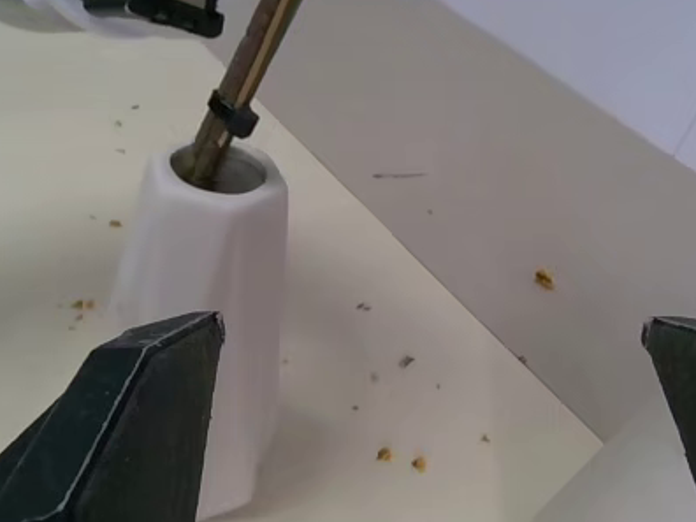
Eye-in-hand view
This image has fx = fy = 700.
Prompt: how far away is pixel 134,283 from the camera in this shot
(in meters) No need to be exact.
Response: Maybe 0.23 meters.

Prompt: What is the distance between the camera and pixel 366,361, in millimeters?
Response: It's about 381 millimeters away.

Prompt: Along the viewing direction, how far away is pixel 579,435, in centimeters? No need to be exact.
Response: I'd estimate 38 centimeters.

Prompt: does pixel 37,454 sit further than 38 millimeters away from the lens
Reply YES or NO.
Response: YES

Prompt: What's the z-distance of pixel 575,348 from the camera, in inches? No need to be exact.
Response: Roughly 17 inches.

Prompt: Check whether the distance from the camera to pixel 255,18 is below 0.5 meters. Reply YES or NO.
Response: YES

